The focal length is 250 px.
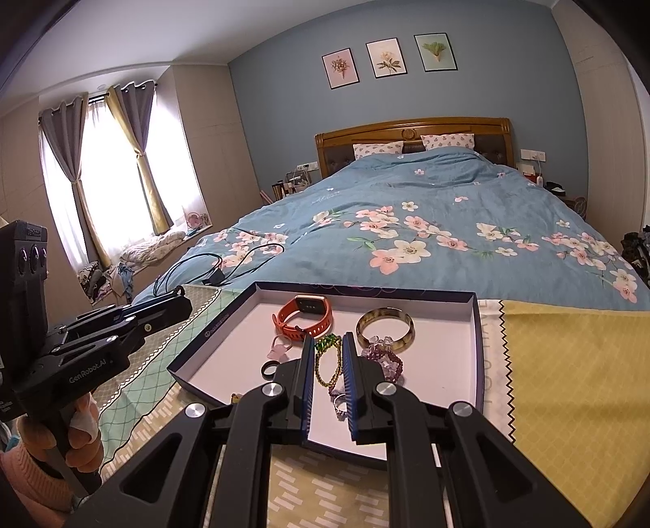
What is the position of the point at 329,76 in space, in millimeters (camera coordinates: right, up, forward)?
(27, 1930, 1770)

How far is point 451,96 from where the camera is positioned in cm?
144.6

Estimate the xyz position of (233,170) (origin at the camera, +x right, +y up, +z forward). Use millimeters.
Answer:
(-1031, 1238, 2451)

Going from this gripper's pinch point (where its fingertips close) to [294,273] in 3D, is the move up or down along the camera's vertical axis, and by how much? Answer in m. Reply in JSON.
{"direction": "up", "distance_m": 0.053}

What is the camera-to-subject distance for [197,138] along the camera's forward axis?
6.461ft

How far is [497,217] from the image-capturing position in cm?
70.1

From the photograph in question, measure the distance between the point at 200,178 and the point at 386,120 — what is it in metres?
1.853

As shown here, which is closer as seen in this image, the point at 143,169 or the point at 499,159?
the point at 499,159

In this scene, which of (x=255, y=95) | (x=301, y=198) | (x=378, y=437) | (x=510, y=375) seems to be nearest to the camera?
(x=378, y=437)

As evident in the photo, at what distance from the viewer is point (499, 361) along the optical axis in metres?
0.184

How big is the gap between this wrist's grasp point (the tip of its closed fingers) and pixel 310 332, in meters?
0.138

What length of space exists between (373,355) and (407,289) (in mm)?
94

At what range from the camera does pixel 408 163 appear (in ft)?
5.203

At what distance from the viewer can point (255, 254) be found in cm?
85.5

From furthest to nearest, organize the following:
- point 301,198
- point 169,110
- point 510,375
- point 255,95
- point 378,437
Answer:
point 255,95 > point 169,110 > point 301,198 > point 510,375 > point 378,437

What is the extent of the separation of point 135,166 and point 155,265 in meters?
1.098

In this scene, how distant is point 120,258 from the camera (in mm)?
1685

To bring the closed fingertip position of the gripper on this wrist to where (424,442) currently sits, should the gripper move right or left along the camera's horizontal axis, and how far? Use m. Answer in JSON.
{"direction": "right", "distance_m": 0.024}

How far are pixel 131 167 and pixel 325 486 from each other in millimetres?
2800

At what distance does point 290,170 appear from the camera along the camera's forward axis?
2.529 meters

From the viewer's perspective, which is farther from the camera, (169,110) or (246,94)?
(246,94)

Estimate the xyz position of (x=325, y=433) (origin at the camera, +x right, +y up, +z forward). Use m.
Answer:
(-0.001, -0.121, 0.173)

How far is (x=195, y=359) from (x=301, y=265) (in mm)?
346

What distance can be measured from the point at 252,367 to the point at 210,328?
0.081 meters

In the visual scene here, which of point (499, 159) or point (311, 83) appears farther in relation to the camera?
point (311, 83)

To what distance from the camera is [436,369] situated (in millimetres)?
202

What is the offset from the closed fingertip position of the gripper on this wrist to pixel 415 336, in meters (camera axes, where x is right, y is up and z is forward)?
(0.091, -0.020, 0.114)
